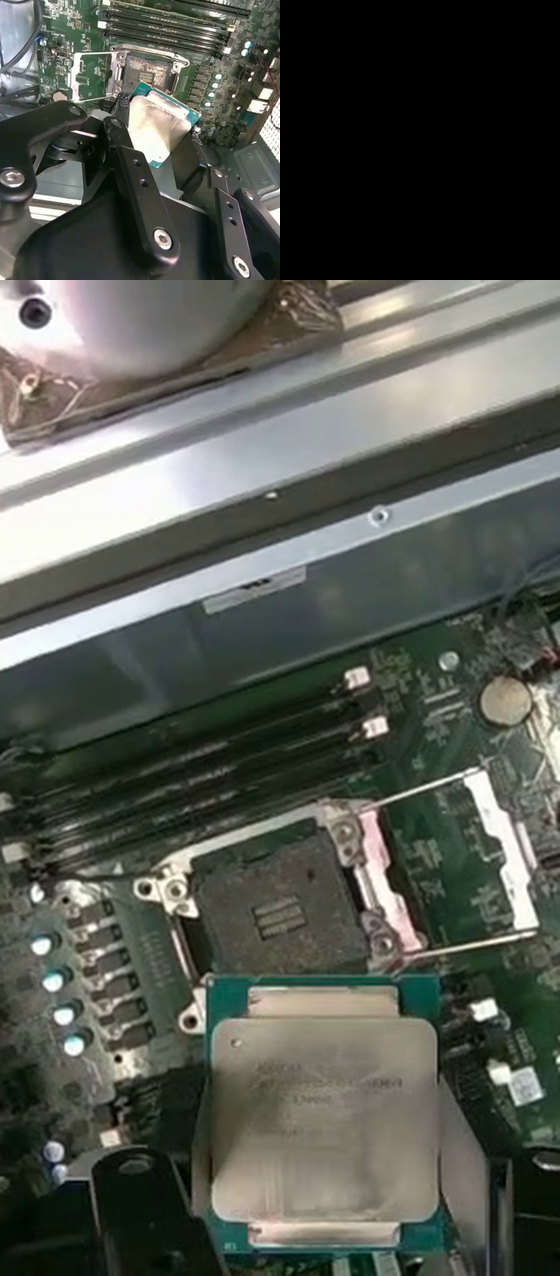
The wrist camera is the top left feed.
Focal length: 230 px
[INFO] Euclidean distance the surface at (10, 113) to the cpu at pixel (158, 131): 11.2in.
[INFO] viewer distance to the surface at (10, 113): 13.5in.
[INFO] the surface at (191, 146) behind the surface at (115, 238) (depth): 3.0in.
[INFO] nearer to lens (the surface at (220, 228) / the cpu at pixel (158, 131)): The surface at (220, 228).
